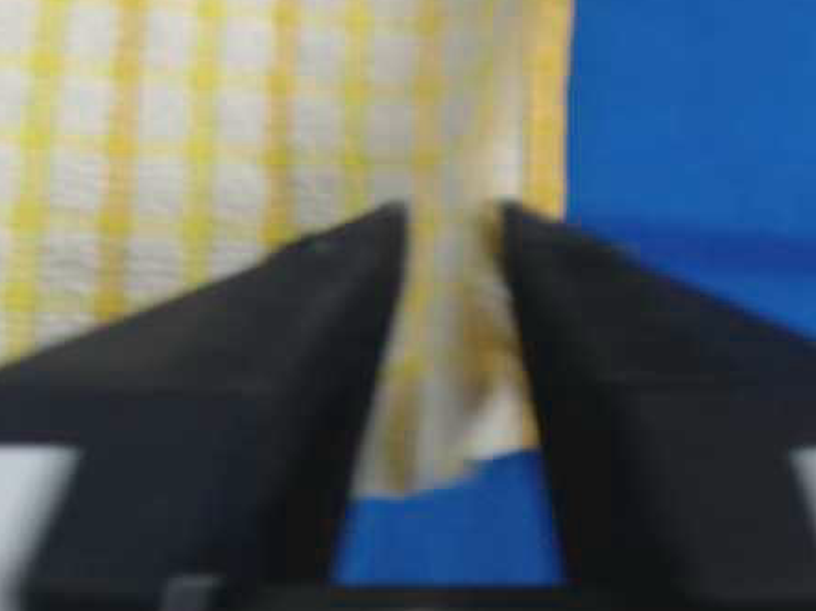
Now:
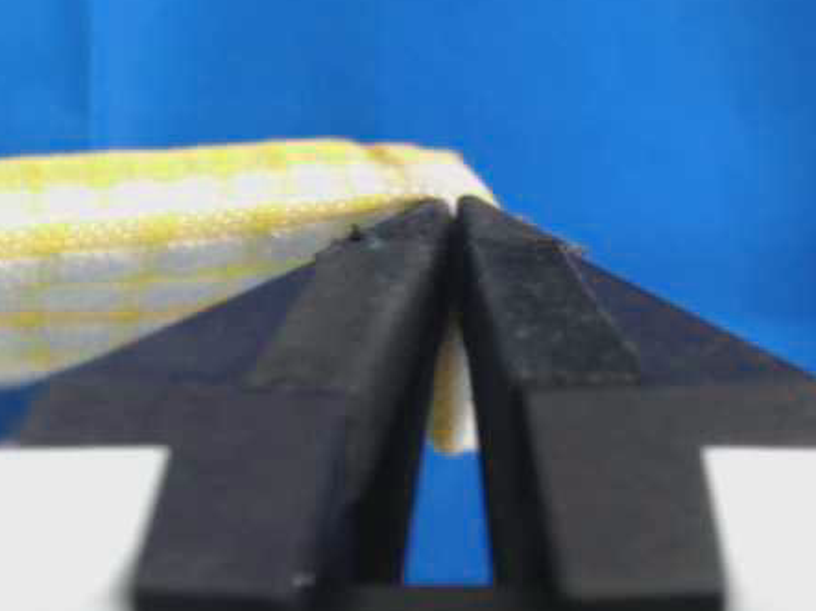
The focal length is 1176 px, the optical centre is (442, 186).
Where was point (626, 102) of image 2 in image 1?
out of view
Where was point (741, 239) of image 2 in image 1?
out of view
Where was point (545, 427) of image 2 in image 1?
on the gripper
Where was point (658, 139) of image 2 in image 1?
out of view
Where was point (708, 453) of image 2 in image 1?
on the gripper
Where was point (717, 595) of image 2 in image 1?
on the gripper
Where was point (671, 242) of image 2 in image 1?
out of view
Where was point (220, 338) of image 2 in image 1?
on the gripper
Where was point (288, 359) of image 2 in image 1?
on the gripper
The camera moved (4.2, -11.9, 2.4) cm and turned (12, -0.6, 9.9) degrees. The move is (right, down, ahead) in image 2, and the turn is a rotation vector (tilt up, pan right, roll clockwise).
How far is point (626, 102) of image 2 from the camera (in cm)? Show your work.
Match in image 1: out of view, so can't triangulate
Estimated depth: about 28.8 cm
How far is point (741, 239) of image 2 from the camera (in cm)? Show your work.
Match in image 1: out of view, so can't triangulate
Estimated depth: about 27.7 cm
